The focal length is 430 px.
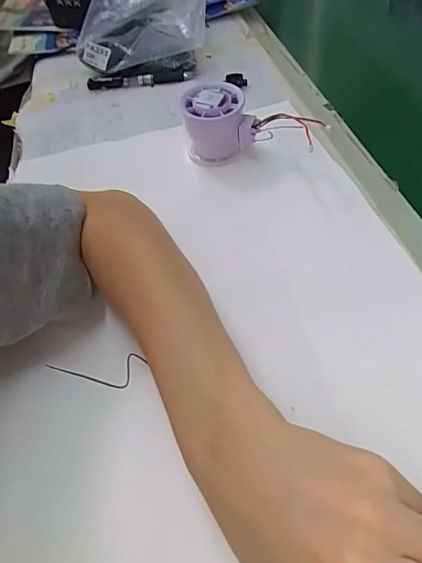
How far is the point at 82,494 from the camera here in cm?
23.6

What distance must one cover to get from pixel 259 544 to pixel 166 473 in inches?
3.57

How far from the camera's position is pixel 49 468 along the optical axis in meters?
0.245

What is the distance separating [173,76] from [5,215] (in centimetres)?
36.0

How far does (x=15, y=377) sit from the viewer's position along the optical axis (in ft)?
0.932

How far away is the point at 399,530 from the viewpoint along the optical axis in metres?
0.135

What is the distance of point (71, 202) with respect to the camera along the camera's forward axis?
278mm

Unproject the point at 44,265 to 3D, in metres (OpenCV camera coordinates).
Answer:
(-0.100, -0.010, 0.260)

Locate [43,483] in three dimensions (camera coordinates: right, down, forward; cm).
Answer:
(-9.1, 10.9, 24.0)

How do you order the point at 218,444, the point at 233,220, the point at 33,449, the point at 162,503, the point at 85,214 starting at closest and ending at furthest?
the point at 218,444 < the point at 162,503 < the point at 33,449 < the point at 85,214 < the point at 233,220

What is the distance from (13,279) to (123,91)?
0.359 m

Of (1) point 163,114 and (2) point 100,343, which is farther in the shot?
(1) point 163,114

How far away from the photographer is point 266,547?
0.493 feet

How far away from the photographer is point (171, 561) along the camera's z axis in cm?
21.5

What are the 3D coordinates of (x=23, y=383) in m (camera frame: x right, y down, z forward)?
(-0.120, 0.065, 0.281)

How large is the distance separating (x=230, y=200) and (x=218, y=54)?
32.2 centimetres

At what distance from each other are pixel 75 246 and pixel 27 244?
3.0 centimetres

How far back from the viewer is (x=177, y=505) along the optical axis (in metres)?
0.227

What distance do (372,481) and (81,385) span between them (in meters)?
0.190

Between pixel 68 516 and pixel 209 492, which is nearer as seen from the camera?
pixel 209 492

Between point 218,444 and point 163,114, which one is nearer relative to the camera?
point 218,444

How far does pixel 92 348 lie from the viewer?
0.292 metres

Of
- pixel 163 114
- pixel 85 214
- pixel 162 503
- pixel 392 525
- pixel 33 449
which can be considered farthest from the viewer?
pixel 163 114
